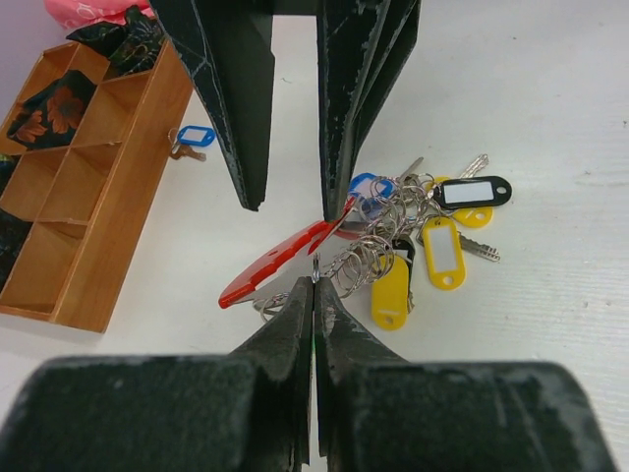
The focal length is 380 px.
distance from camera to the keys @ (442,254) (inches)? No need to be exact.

10 inches

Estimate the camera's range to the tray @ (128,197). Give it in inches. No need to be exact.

14 inches

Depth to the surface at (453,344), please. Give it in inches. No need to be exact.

9 inches

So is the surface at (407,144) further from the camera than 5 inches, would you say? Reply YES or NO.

YES

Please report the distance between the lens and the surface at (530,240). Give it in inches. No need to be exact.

9 inches

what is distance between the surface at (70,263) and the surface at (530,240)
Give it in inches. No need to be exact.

16 inches

